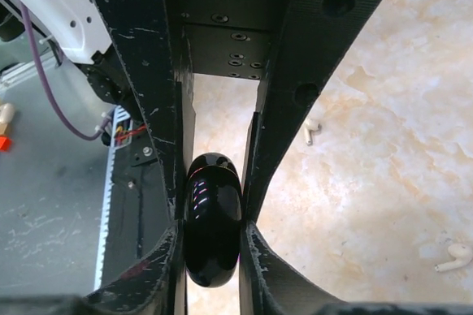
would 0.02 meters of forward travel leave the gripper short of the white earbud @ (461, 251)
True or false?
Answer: True
